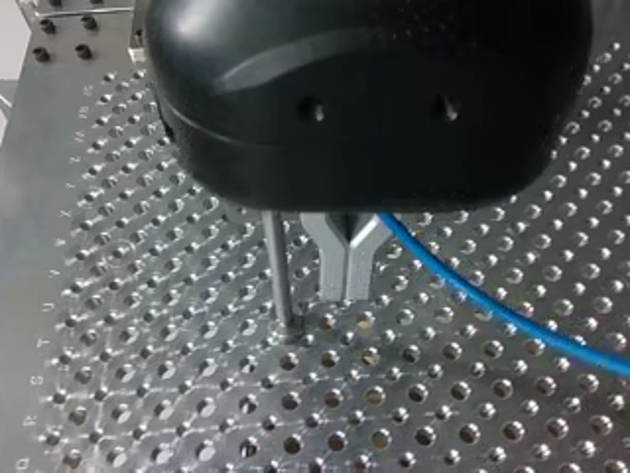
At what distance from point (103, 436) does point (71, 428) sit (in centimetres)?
1.6

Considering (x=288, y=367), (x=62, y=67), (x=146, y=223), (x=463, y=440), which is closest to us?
(x=463, y=440)

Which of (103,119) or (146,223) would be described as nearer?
(146,223)

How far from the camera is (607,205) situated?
340 mm

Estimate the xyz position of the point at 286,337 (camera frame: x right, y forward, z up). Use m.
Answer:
(-0.014, 0.297, -0.051)

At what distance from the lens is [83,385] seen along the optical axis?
0.29 meters

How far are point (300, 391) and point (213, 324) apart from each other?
0.06 metres

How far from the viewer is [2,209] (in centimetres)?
34.3

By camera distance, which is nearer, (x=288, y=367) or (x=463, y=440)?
(x=463, y=440)

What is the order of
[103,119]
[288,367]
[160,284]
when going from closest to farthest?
1. [288,367]
2. [160,284]
3. [103,119]

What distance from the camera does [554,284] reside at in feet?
1.02

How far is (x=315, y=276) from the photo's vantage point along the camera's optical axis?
317 mm

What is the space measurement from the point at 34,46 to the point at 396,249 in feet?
0.96

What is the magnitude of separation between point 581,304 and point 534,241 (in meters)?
0.04

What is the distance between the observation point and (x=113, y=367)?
29.0 centimetres

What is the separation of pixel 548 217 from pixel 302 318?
148 mm

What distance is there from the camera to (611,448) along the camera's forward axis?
26.7 centimetres

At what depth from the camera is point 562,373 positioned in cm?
28.6

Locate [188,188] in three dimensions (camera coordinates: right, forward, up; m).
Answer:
(-0.074, 0.350, 0.028)

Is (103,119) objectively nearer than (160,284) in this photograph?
No

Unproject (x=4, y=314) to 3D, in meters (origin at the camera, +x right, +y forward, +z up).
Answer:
(-0.161, 0.307, -0.040)

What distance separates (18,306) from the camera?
31.0 cm

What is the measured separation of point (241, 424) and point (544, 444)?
137mm
